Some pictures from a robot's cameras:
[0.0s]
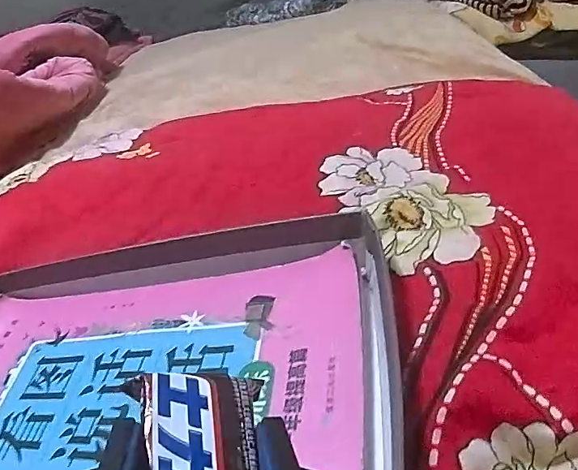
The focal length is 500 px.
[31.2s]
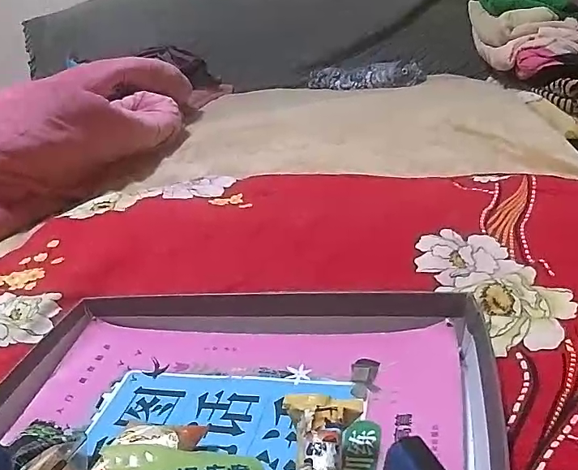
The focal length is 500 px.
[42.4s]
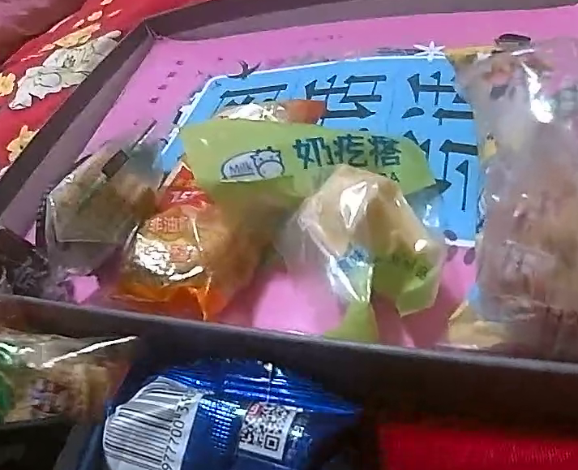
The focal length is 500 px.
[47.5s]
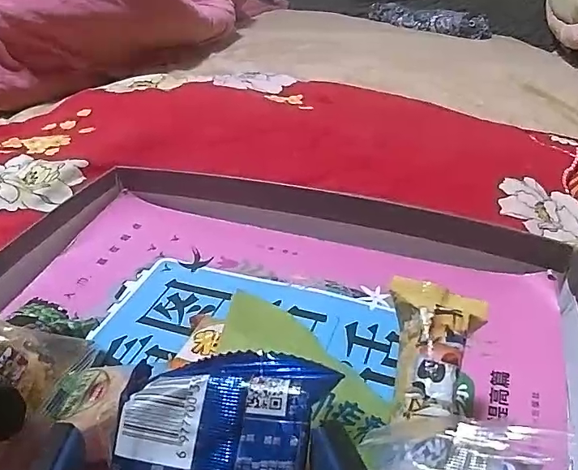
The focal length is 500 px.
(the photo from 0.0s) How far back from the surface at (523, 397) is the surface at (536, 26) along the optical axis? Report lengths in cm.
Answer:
109.8 centimeters.
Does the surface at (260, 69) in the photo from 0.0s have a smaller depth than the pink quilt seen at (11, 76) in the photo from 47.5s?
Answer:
No.
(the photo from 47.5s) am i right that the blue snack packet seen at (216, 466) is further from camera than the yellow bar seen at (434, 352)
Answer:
No.
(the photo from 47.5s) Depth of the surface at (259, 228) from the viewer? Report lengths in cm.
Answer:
31.0 centimeters.
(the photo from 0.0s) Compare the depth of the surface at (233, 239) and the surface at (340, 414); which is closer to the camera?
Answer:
The surface at (340, 414).
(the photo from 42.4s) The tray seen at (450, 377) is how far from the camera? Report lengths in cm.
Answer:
9.6 centimeters.
